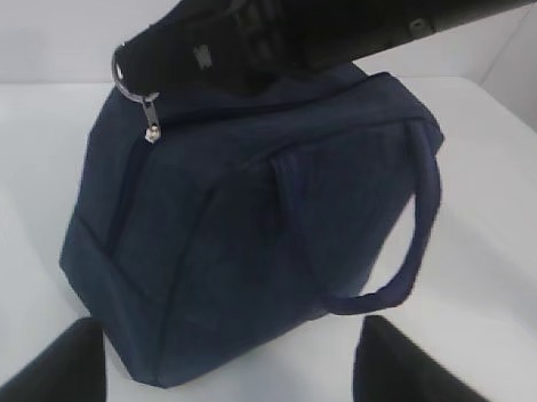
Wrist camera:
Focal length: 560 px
* **pre-approach end effector alignment for the zipper seen at <145, 144>:** left: 0.040 meters / up: 0.004 meters
* **gap fingertips the bag seen at <218, 235>:** 0.160 meters
* **forward gripper travel left to the zipper seen at <145, 144>:** 0.166 meters
